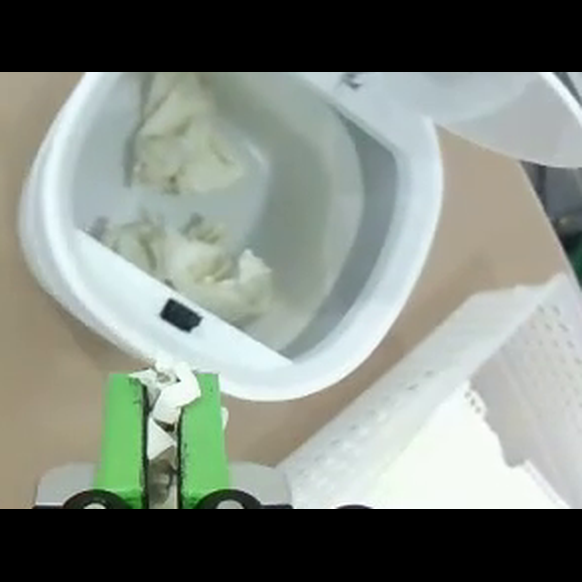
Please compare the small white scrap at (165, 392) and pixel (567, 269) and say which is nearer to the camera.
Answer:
the small white scrap at (165, 392)
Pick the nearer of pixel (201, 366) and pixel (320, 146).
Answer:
pixel (201, 366)
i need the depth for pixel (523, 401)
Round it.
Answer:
roughly 45 cm
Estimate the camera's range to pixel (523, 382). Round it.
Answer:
roughly 45 cm
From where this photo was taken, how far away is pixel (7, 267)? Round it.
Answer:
roughly 32 cm
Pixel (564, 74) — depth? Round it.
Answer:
roughly 155 cm
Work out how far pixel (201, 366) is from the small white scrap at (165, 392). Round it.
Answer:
roughly 9 cm
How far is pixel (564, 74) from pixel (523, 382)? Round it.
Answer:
roughly 133 cm
